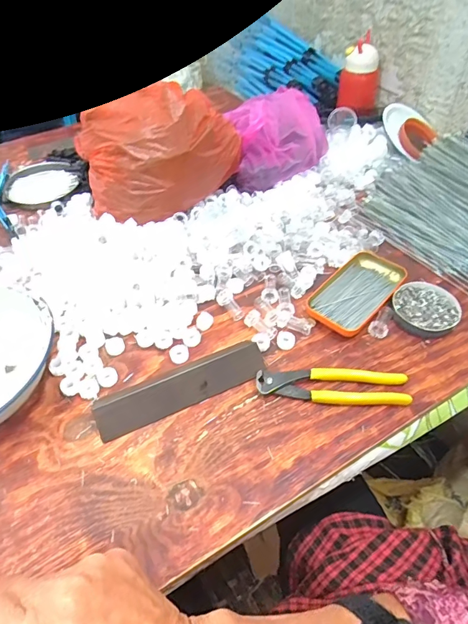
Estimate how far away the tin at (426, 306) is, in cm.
54.5
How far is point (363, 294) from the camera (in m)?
0.553
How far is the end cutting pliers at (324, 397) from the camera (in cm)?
47.4
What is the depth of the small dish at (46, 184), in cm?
76.1
